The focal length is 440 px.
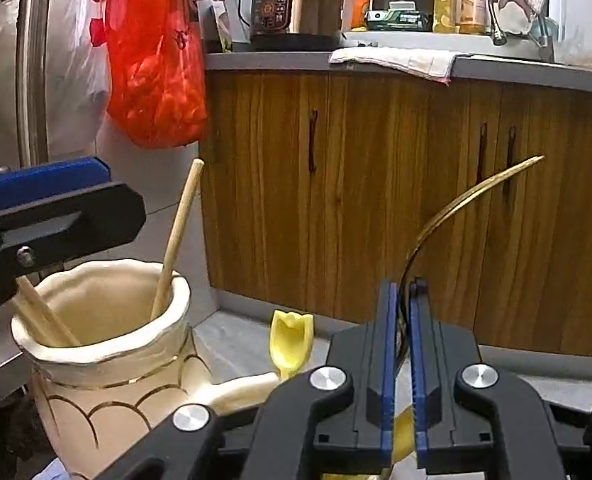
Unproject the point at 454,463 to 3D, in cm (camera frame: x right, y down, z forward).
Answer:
(2.6, 4.1, 6.7)

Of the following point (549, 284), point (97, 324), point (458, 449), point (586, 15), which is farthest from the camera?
point (586, 15)

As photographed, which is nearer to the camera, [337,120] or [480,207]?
[480,207]

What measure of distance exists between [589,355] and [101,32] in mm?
1303

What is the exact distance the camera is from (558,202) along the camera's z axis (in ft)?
2.685

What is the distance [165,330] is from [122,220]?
4.9 centimetres

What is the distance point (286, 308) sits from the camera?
1.264 metres

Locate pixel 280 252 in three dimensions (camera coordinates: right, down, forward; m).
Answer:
(-0.043, 0.034, 1.197)

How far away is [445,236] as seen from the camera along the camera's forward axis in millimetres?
967

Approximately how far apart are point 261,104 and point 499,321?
2.646 feet

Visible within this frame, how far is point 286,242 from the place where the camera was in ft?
3.853

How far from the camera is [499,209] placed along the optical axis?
2.910 ft

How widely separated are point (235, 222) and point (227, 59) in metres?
0.446

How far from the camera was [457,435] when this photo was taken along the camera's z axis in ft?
0.224

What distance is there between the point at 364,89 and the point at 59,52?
2.143ft

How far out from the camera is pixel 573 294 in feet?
2.854

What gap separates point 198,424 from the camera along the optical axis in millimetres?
74

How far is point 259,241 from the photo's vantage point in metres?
1.217

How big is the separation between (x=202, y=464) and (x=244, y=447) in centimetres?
1.1

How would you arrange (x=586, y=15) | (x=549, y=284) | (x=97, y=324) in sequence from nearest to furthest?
1. (x=97, y=324)
2. (x=549, y=284)
3. (x=586, y=15)

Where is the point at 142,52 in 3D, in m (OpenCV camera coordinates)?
(-0.337, -0.370, 0.814)

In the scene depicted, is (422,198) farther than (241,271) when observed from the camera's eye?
No

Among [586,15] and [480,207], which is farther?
[586,15]
